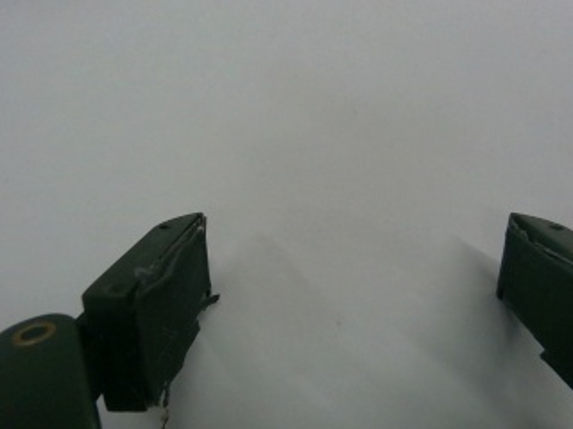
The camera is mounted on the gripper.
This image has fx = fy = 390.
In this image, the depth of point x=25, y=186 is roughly 12.7 cm.
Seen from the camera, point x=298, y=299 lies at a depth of 10.3 cm.
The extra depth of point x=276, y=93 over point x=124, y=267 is 7.2 cm.
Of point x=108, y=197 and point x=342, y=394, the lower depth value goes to point x=342, y=394.
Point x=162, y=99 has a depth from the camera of 14.1 cm.
